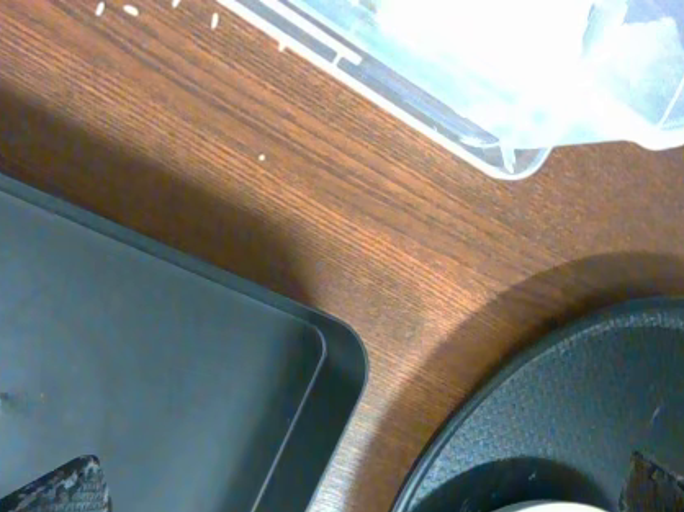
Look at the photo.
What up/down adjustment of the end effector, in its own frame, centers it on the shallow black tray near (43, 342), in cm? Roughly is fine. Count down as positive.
5
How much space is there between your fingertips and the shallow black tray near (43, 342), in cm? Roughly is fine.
19
